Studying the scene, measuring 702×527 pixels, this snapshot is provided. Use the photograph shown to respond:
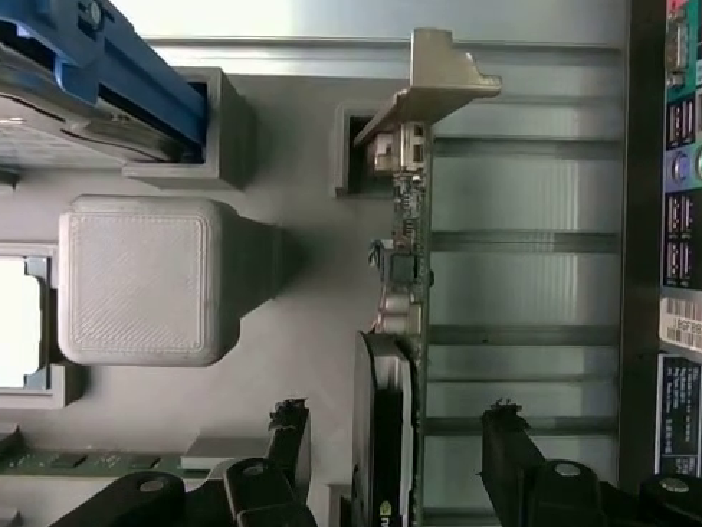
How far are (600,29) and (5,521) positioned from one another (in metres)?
0.318

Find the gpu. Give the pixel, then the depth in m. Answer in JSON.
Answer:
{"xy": [406, 241], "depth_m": 0.172}

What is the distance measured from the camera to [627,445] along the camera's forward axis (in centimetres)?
22.4

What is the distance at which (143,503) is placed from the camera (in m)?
0.092

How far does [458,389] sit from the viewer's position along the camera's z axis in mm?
240

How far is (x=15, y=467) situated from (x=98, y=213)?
6.71 inches

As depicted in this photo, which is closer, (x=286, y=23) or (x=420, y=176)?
(x=420, y=176)

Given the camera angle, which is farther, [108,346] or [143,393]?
[143,393]

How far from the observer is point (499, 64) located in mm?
234

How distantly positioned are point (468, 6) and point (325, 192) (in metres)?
0.098

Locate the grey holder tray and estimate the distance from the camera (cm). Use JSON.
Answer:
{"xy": [268, 382], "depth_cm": 23.6}

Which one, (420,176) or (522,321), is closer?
(420,176)

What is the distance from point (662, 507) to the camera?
0.092m

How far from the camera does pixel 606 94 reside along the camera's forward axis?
23.2 centimetres

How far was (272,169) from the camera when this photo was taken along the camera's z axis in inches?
9.15

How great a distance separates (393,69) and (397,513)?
0.554ft

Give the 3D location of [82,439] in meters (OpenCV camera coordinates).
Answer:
(-0.111, 0.073, 0.237)

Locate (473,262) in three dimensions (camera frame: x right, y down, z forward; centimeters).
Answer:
(5.2, 0.0, 23.8)

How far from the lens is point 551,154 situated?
0.769 ft
